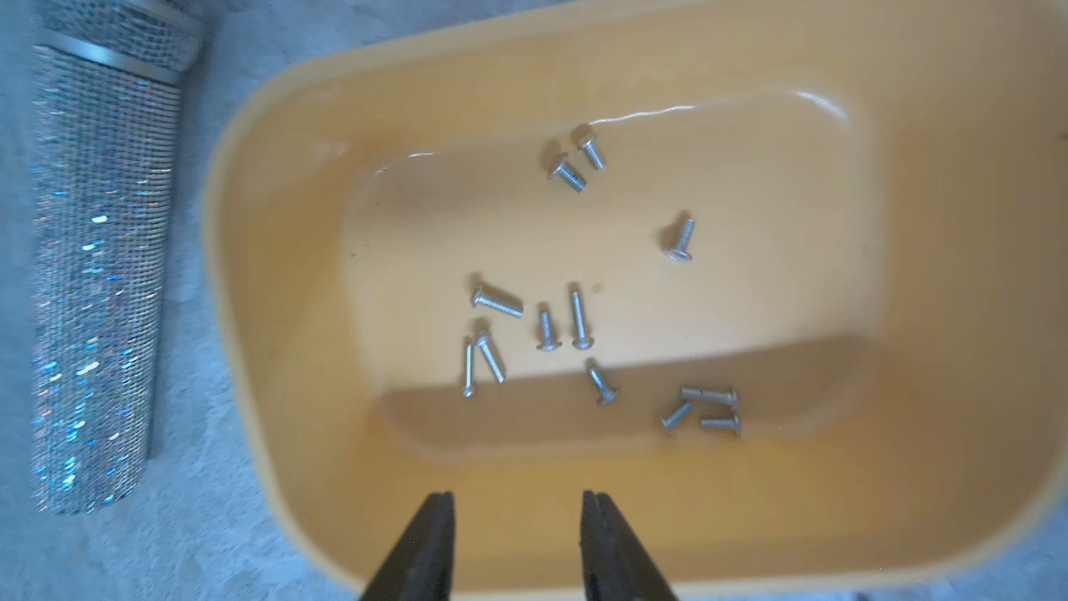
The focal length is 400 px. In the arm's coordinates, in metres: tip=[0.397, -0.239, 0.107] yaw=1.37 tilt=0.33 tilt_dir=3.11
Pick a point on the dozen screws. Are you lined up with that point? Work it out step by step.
Dozen screws: pixel (546, 331)
Spot straight below the gripper: (534, 366)
Gap right in the picture ≈ 0.006 m
Gap up in the picture ≈ 0.016 m
Picture right, in the arm's axes = (cos(yaw), sin(yaw)) = (cos(1.37), sin(1.37)) = (0.199, 0.980)
Picture up, in the arm's axes = (-sin(yaw), cos(yaw)) = (-0.980, 0.199)
Move = gap right · picture right + gap up · picture up = 0.006 · (0.199, 0.980) + 0.016 · (-0.980, 0.199) = (-0.014, 0.009) m
Goal = tip + move = (0.397, -0.239) + (-0.014, 0.009) = (0.383, -0.230) m
Distance to move = √((-0.014)² + 0.009²) = 0.017 m
Lined up (within 0.02 m)? 0.017 < 0.02, so yes
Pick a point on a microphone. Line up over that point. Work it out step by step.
Microphone: pixel (97, 275)
Spot straight below the gripper: (534, 366)
Gap right in the picture ≈ -0.171 m
Gap up in the picture ≈ 0.043 m
Picture right, in the arm's axes = (cos(yaw), sin(yaw)) = (cos(1.37), sin(1.37)) = (0.199, 0.980)
Picture up, in the arm's axes = (-sin(yaw), cos(yaw)) = (-0.980, 0.199)
Move = gap right · picture right + gap up · picture up = -0.171 · (0.199, 0.980) + 0.043 · (-0.980, 0.199) = (-0.076, -0.159) m
Goal = tip + move = (0.397, -0.239) + (-0.076, -0.159) = (0.321, -0.398) m
Distance to move = √((-0.076)² + (-0.159)²) = 0.176 m
Lined up before the move (within 0.02 m)? 0.176 ≥ 0.02, so no
